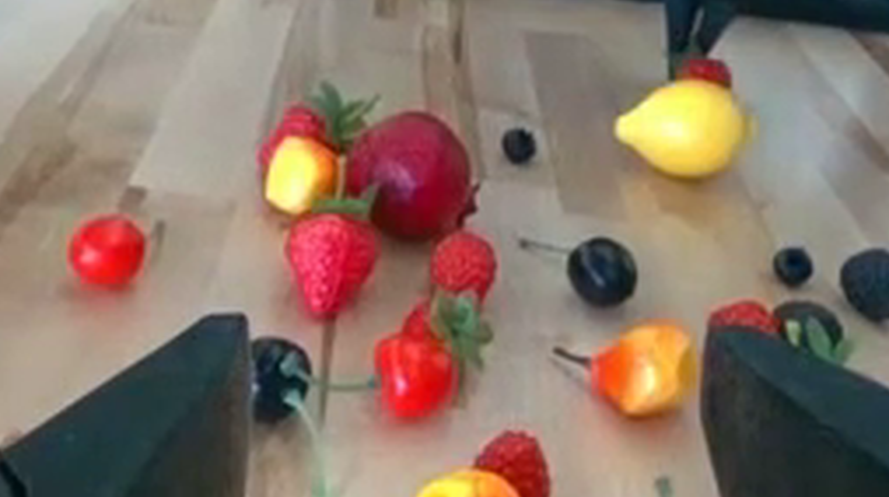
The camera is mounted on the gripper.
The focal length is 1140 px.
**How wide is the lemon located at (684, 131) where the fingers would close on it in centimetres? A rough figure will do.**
About 5 cm, judging by the image.

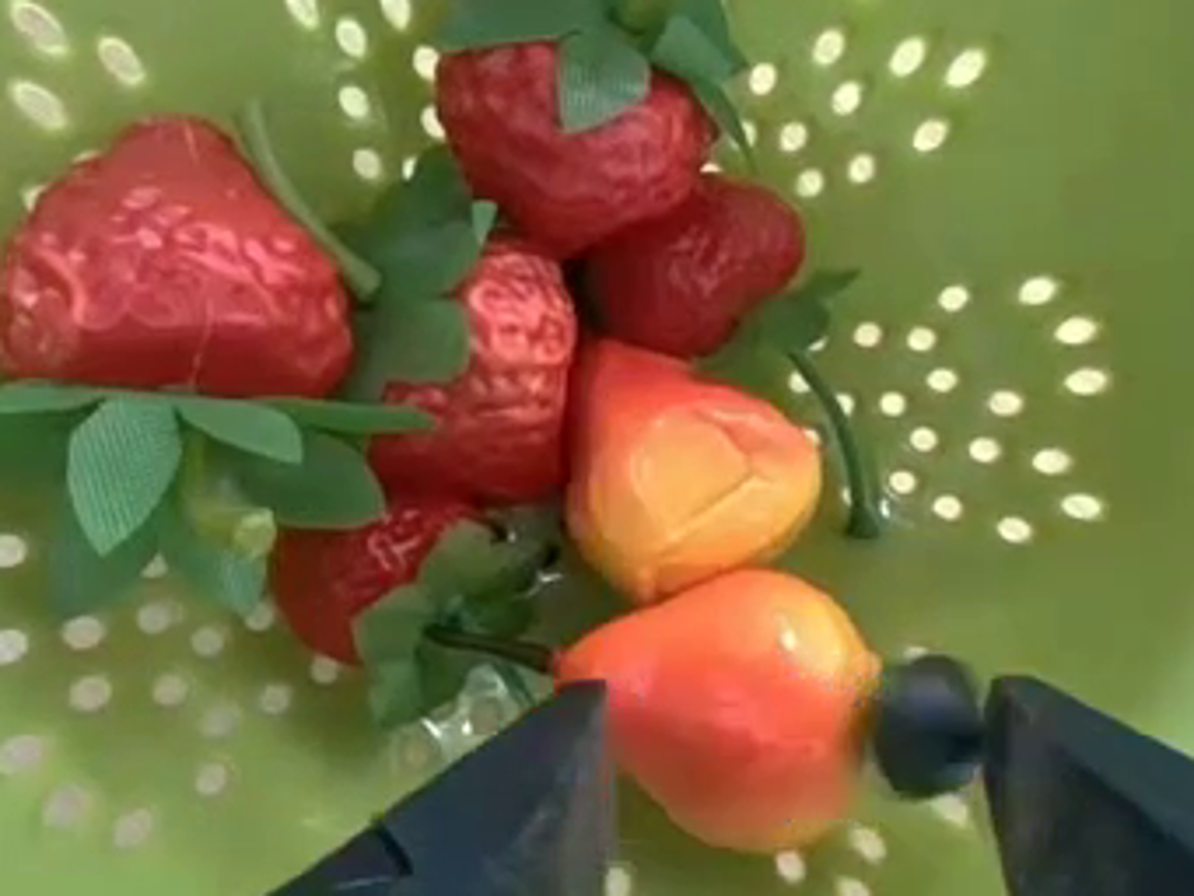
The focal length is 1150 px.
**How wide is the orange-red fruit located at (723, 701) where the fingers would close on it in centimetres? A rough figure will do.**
About 3 cm, judging by the image.

